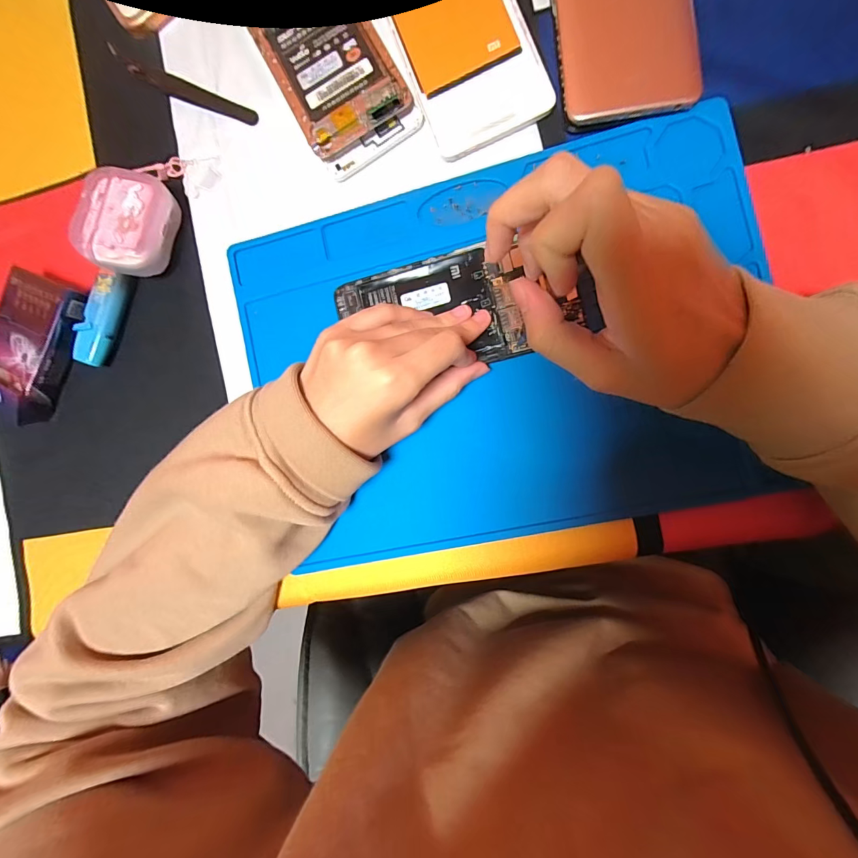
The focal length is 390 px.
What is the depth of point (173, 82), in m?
0.264
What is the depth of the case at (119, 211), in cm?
26.0
